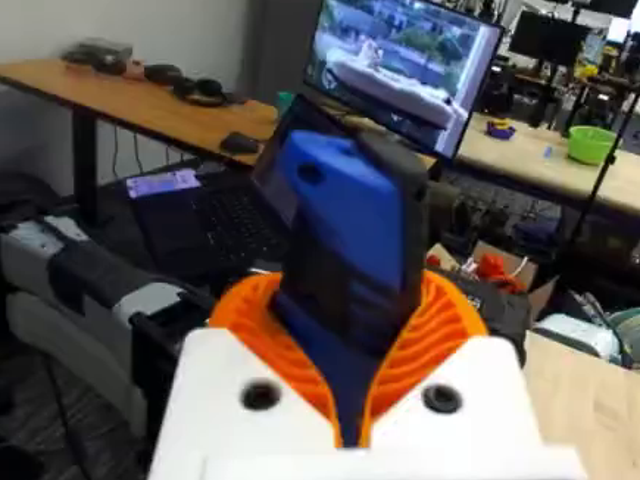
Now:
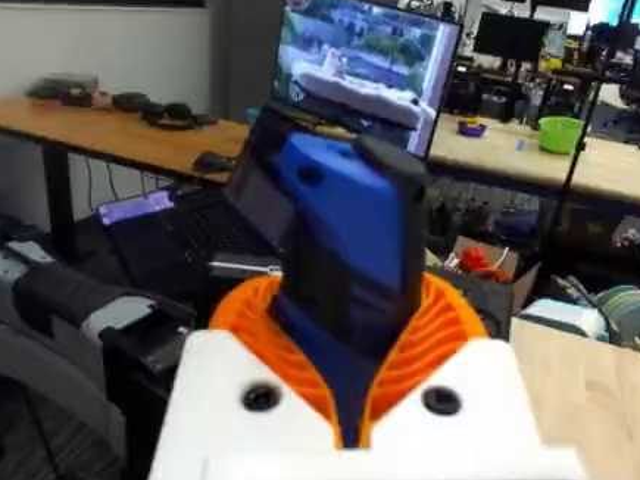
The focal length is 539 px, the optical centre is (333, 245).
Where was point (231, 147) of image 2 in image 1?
[260, 130]
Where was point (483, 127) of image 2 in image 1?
[512, 130]
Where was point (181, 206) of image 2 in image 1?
[207, 187]
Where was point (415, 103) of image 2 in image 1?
[448, 103]
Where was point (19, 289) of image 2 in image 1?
[55, 265]
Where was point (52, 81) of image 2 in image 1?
[87, 46]
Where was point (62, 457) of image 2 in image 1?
[70, 416]
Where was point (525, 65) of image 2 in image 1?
[561, 69]
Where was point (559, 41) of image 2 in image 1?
[598, 47]
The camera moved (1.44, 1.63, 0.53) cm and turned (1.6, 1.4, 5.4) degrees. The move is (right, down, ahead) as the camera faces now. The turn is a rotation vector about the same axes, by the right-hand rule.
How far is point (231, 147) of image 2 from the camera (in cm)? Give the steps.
In image 1: (260, 130)
Lens distortion: small
Without the rotation = (260, 130) rotated by (-1.6, -1.4, -5.4) degrees = (237, 153)
Shift in x = 237 - 231 = 6 px, too small to triangulate
Depth by eye ≈ 184.5 cm
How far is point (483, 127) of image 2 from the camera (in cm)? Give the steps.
In image 1: (512, 130)
Lens distortion: small
Without the rotation = (512, 130) rotated by (-1.6, -1.4, -5.4) degrees = (486, 131)
Shift in y = 131 - 127 = 4 px, too small to triangulate
Depth by eye ≈ 250.4 cm
